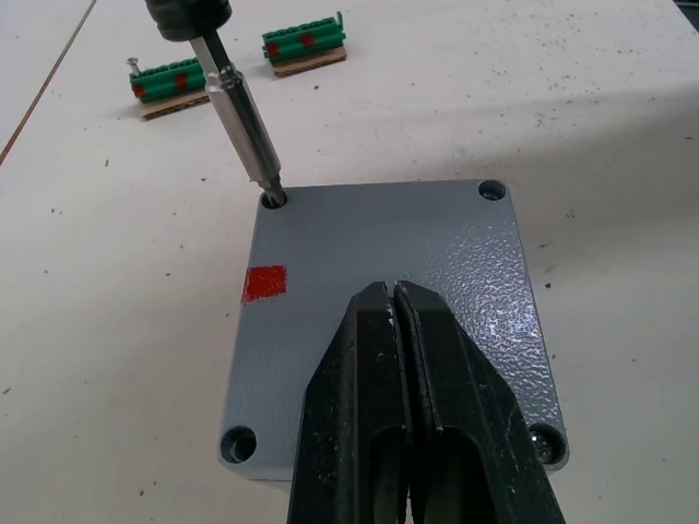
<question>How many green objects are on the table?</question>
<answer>Two</answer>
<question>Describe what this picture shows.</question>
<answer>A screwdriver tip sits in a corner hole of a grey box on a pale, speckled surface, with a black gripper in the foreground and green objects behind.</answer>
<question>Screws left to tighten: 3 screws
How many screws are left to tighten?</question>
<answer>There are 3 screws left to tighten.</answer>
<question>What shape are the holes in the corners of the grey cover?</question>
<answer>The corner holes are round.</answer>
<question>Which one's nearer, point x=281, y=78 or point x=490, y=175?</question>
<answer>Point x=490, y=175</answer>
<question>Please report how much more distance separates the camera from point x=179, y=67 than from the lid seen at x=382, y=250.</question>
<answer>About 12.3 cm</answer>
<question>Depth-wise, which is further back, point x=375, y=262 or point x=68, y=277?</question>
<answer>Point x=68, y=277</answer>
